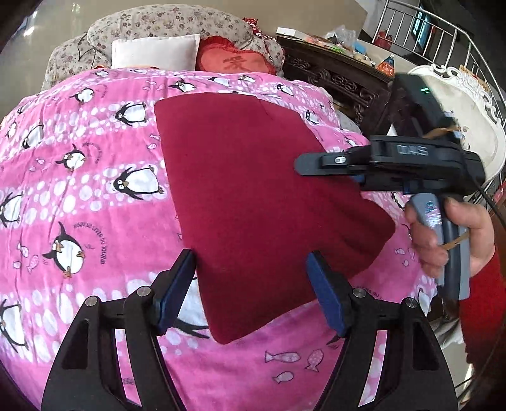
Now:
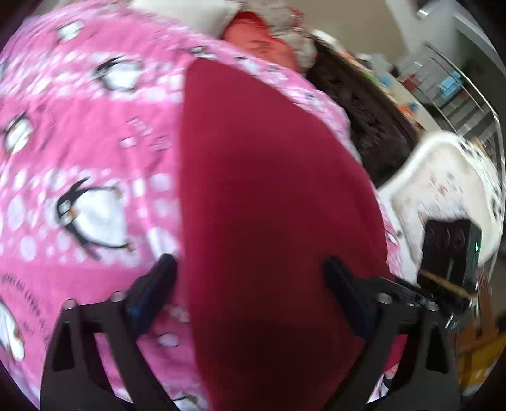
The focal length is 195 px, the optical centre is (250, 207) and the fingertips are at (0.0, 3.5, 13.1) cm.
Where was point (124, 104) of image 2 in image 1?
[143, 128]
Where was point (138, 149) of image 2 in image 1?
[158, 148]
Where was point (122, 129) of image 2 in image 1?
[146, 140]
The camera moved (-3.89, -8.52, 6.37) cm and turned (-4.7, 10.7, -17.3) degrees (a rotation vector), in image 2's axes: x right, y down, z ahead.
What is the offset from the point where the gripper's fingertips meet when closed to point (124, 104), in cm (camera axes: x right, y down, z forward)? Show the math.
Match in image 1: (143, 128)
Lens distortion: too large to triangulate
Depth ~ 12.7 cm
Right of the camera ~ -11.0 cm
Down from the camera ~ -9.0 cm
Offset = (right, down, depth) - fingertips = (-11.0, -9.0, 12.7) - (0.0, 3.5, 13.1) = (-11.0, -12.5, -0.4) cm
Between the fingers? no
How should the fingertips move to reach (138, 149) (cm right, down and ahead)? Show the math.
Match in image 1: (158, 148)
Lens distortion: too large to triangulate
Depth ~ 12.5 cm
Right of the camera ~ -8.5 cm
Down from the camera ~ -4.4 cm
Offset = (right, down, depth) - fingertips = (-8.5, -4.4, 12.5) - (0.0, 3.5, 13.1) = (-8.5, -7.9, -0.6) cm
Between the fingers? no
